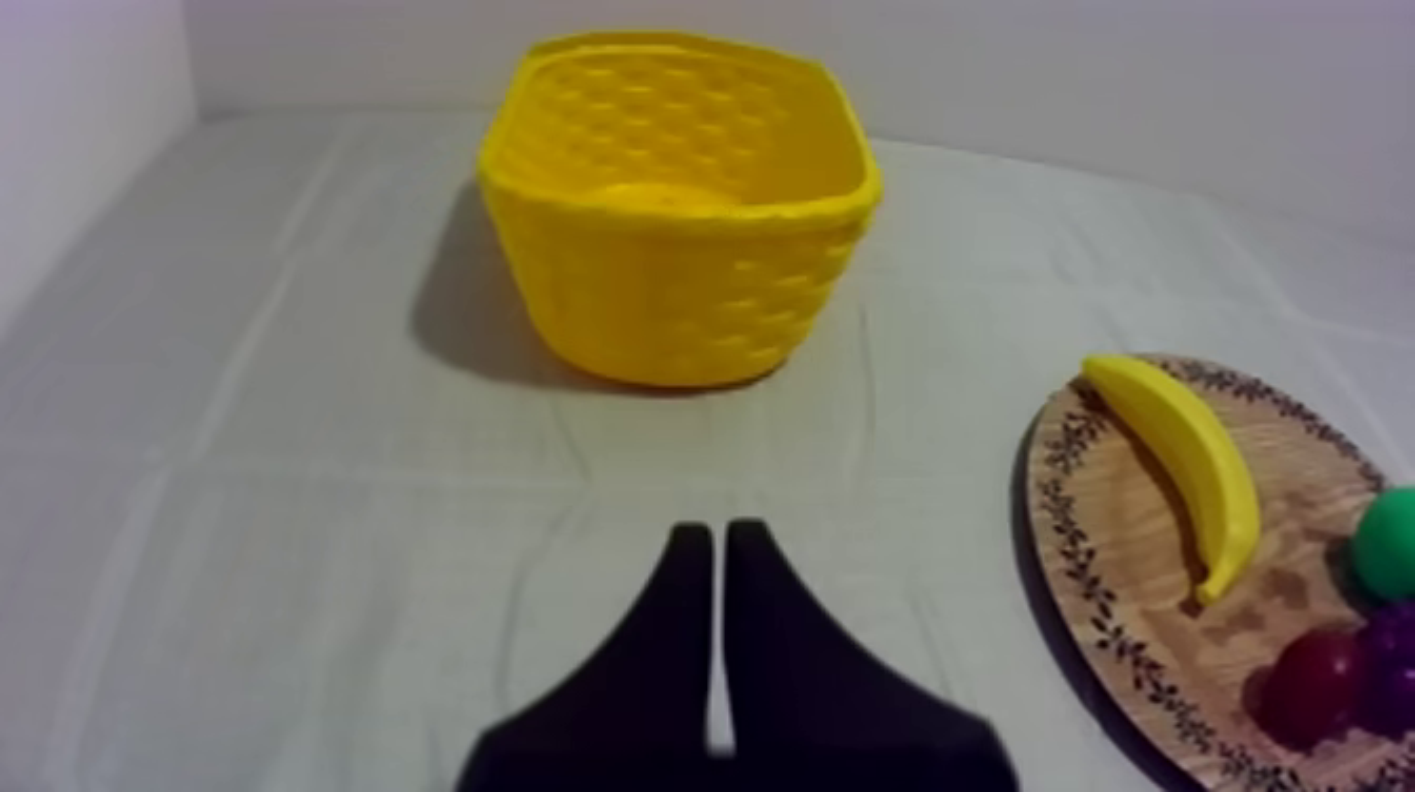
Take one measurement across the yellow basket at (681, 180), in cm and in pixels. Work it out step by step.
Physical size: about 17.2 cm
Edge pixels: (480, 176), (853, 243)
Size in the image = sqrt((853 - 480)^2 + (243 - 176)^2) = 379 px
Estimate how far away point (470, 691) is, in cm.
28.4
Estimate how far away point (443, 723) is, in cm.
27.3
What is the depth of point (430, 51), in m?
0.608
